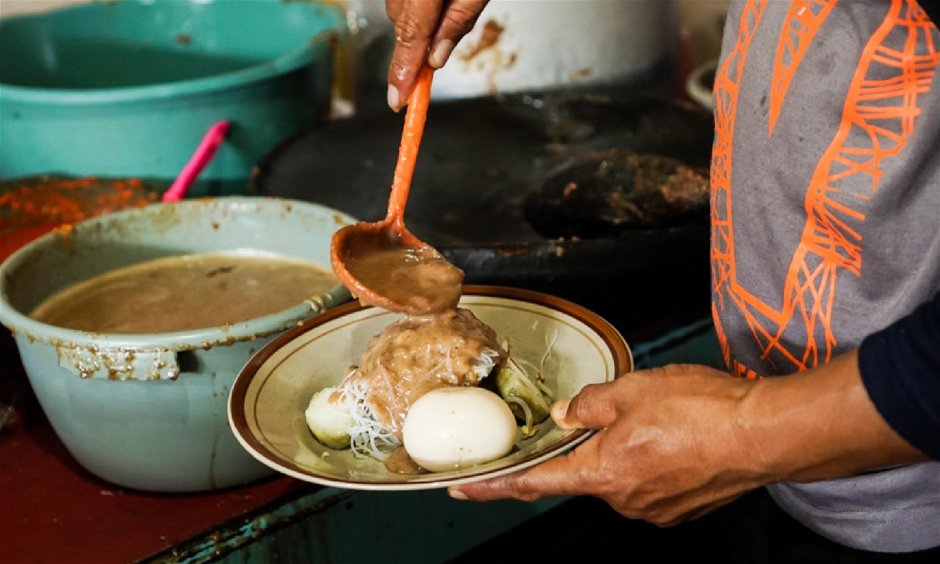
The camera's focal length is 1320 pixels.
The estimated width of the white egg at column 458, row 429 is 1.5 in.
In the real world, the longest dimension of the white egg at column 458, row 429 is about 2.2 in.
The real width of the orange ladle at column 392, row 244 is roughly 2.8 in.
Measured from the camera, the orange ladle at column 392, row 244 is 28.2 in away.
